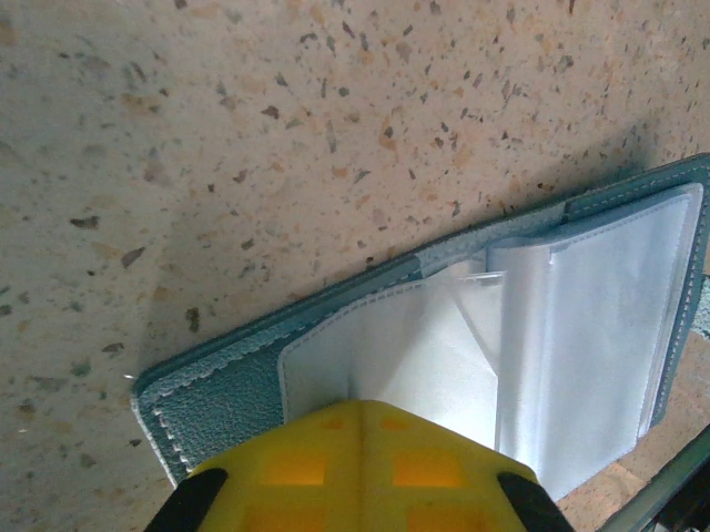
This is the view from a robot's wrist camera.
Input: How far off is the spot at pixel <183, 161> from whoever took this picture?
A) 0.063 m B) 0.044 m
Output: A)
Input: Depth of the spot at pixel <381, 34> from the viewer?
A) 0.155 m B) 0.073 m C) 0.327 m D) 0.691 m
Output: B)
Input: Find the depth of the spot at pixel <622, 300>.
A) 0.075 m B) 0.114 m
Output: B)
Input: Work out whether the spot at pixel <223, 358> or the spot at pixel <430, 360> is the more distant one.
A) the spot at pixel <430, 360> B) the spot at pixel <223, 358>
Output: A)
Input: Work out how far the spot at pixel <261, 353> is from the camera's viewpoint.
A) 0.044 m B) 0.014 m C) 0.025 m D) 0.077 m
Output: D)
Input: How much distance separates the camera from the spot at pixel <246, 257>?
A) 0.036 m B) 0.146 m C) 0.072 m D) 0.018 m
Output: C)
